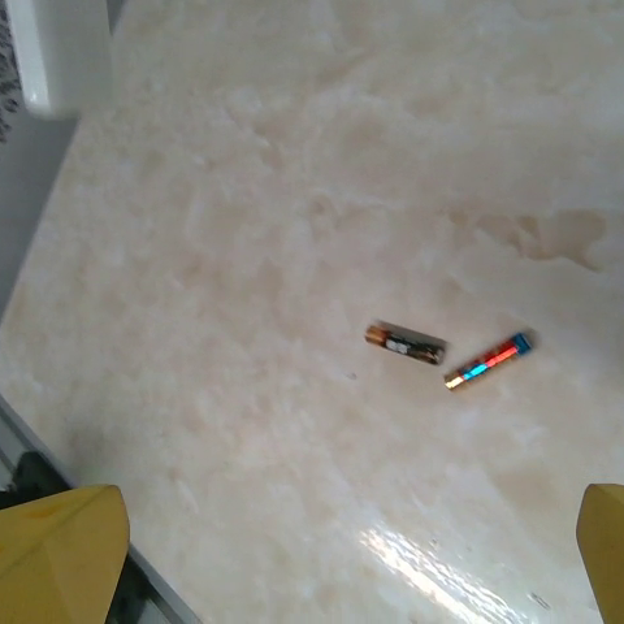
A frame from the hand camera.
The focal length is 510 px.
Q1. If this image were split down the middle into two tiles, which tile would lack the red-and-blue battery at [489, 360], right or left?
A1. Left.

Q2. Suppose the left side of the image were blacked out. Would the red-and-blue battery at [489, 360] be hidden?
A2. No.

